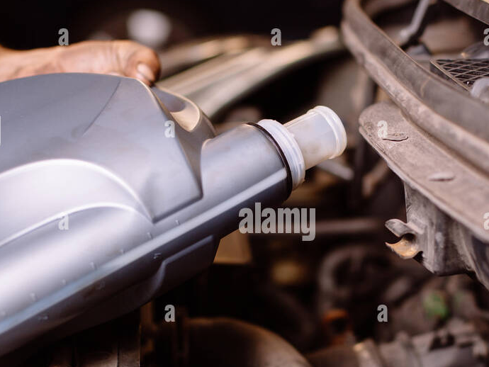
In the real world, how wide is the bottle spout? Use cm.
Approx. 4.5 centimeters
